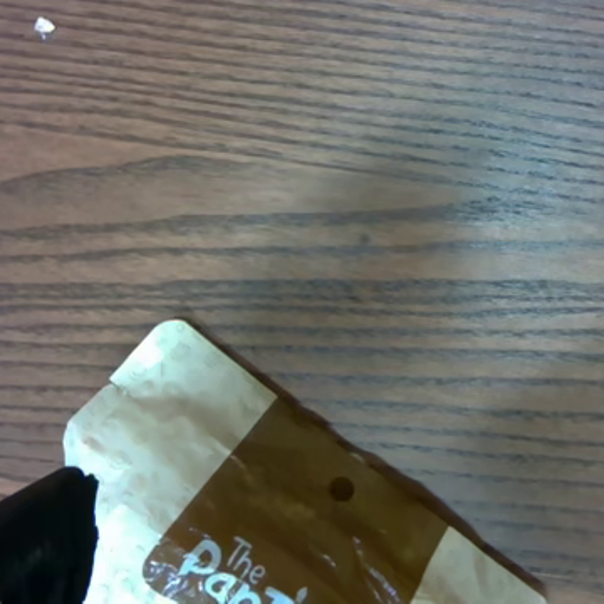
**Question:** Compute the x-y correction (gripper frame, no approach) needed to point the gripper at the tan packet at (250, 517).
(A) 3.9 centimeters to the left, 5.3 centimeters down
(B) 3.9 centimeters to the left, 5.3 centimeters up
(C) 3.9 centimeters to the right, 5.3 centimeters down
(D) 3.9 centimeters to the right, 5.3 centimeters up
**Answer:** A

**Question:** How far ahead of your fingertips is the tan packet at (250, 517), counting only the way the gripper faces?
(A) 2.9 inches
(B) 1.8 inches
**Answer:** B

